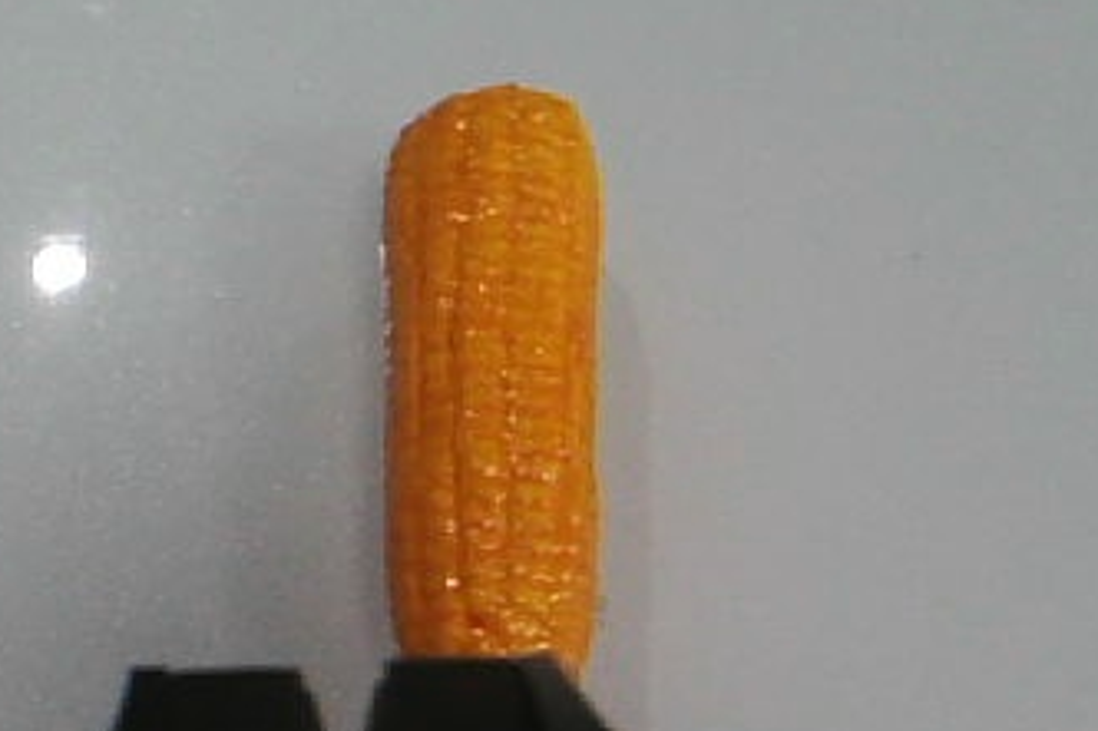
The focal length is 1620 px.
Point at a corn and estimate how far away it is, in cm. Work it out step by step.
Pixel: (494, 183)
Edges: (390, 378), (595, 380)
Apparent size = sqrt((595 - 390)^2 + (380 - 378)^2) = 205 px
Real size: about 3.8 cm
Distance from the camera = focal length * real size / apparent size = 1620 * 3.8 / 205 = 30.0 cm
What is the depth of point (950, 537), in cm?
32.4
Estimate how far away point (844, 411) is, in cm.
33.7
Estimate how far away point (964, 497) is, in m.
0.327
